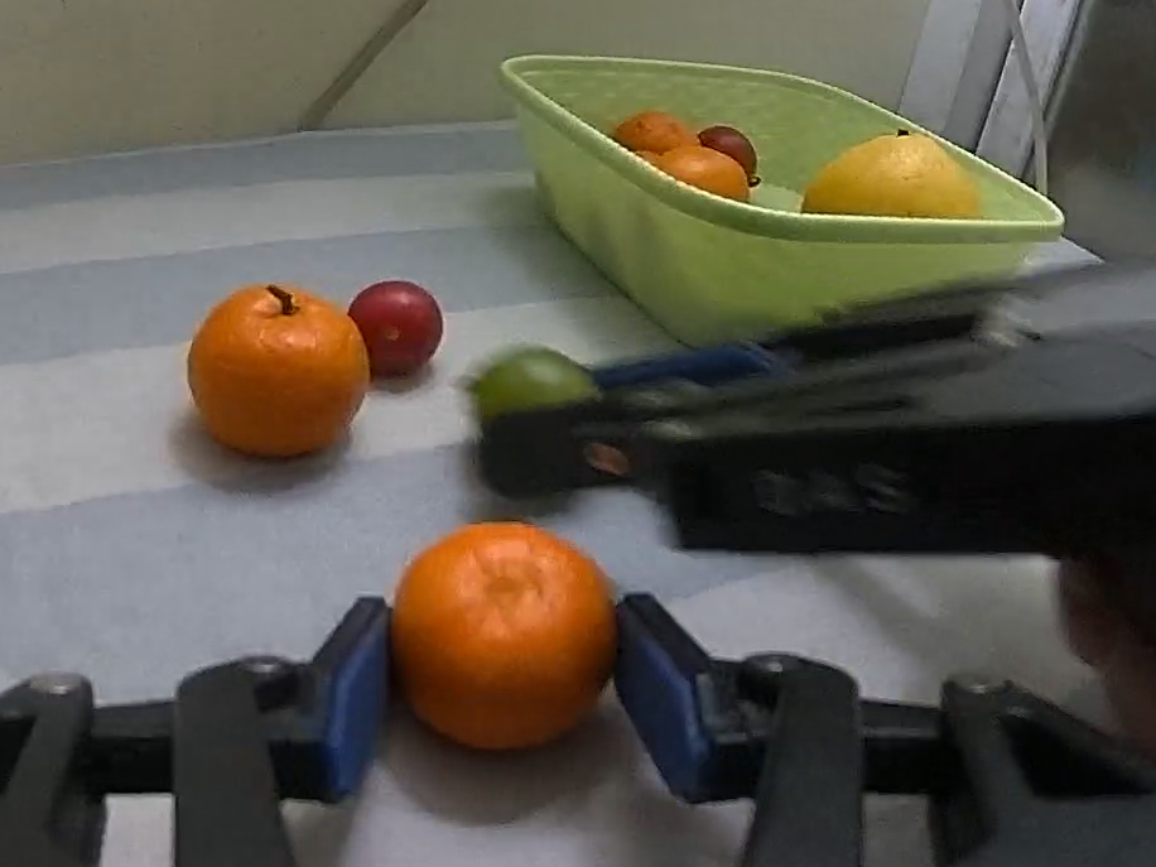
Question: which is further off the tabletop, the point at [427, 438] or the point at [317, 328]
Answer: The point at [317, 328].

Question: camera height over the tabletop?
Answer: Roughly 13.6 cm.

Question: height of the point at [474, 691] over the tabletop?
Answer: Roughly 2.6 cm.

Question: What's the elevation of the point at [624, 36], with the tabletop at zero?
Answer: Roughly 4.6 cm.

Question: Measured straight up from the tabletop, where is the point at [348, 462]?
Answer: Roughly 0.0 cm.

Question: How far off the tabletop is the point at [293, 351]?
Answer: Roughly 2.9 cm.

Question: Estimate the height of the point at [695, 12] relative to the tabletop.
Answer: Roughly 6.4 cm.

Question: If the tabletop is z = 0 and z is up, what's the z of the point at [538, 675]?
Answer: Roughly 2.9 cm.

